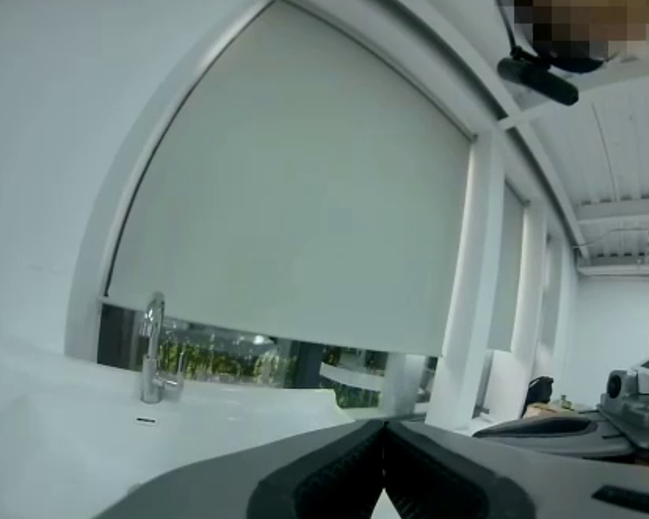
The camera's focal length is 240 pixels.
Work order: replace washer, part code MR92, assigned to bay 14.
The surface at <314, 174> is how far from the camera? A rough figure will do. Relative to the camera, the surface at <314, 174> sits at a depth of 93 centimetres.
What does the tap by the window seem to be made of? It seems to be made of shiny, chrome-like metal.
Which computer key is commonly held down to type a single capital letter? The Shift key
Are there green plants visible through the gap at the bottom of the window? Yes, some greenery can be seen through the gap.
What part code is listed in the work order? MR92
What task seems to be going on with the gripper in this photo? Unclear; nothing is visibly being gripped
